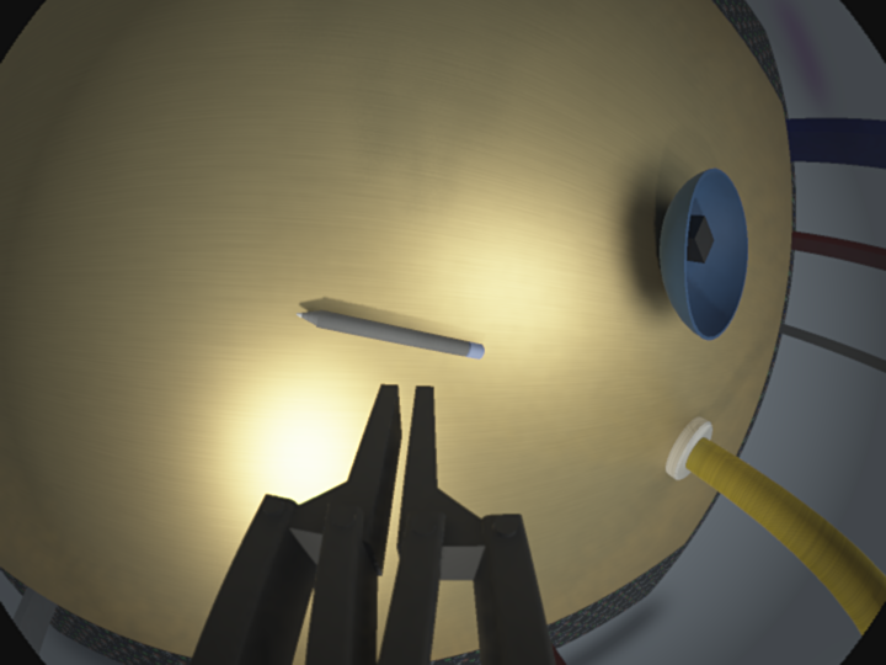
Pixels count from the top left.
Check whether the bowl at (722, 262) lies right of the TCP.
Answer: yes
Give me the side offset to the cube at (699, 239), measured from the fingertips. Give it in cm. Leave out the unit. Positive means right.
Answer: 21.4
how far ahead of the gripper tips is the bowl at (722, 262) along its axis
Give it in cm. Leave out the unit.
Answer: 16.4
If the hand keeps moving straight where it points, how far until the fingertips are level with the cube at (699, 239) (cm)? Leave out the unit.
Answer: 13.4
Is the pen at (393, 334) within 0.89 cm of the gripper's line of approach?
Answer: no
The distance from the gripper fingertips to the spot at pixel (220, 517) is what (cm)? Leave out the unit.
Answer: 19.7
